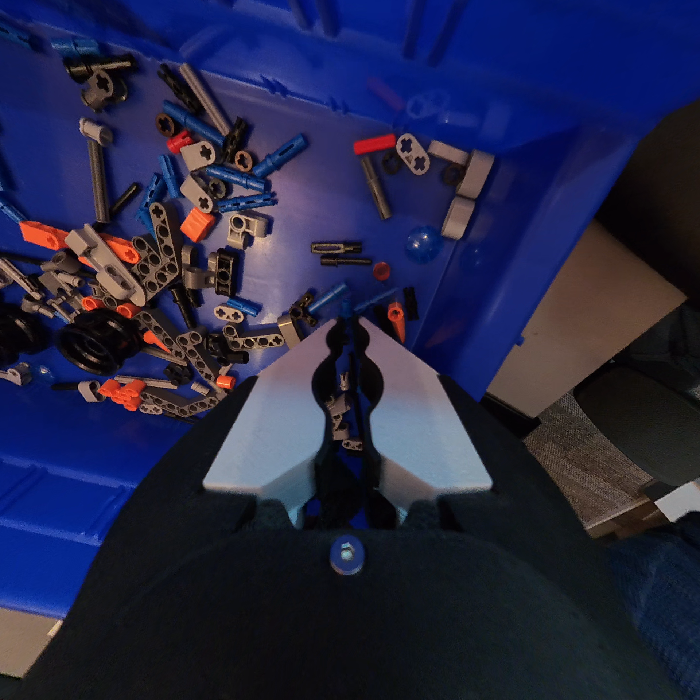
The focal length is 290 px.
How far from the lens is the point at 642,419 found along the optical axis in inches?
13.28

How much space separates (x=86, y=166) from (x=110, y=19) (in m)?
0.06

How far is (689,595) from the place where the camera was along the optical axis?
0.18 meters

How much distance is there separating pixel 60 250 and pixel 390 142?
164 millimetres

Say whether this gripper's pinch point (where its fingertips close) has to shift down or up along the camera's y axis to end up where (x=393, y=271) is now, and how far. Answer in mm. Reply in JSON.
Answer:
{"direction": "up", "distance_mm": 22}

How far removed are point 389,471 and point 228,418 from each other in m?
0.04

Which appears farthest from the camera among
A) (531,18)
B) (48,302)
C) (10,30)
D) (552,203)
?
(48,302)

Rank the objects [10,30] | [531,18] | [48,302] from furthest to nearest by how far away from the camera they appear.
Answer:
1. [48,302]
2. [10,30]
3. [531,18]

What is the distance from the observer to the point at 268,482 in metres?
0.06

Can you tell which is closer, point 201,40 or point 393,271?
point 201,40

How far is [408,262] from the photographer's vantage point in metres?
0.14

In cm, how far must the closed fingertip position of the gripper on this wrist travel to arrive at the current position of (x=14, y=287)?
18.4

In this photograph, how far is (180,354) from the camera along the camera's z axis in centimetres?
16.5

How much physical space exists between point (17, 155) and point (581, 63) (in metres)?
0.20

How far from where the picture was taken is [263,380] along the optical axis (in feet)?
0.30

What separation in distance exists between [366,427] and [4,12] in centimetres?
18.7

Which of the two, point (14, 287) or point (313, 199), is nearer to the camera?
point (313, 199)

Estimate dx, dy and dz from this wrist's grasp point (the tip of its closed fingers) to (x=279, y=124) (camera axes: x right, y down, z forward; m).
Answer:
(-0.027, -0.072, -0.038)

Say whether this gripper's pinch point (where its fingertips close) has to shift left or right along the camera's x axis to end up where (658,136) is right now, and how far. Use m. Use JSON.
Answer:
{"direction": "right", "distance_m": 0.101}

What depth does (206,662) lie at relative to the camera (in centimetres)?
3.9

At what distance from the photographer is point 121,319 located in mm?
151

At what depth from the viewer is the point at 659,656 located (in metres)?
0.17

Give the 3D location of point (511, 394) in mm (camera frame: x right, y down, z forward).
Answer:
(94, 26, 170)

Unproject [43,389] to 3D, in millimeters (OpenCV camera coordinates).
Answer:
(-198, 26, 190)

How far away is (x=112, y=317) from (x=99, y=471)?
3.34 inches

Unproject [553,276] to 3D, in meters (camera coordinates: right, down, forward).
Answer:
(0.061, -0.022, 0.087)

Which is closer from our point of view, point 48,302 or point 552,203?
point 552,203
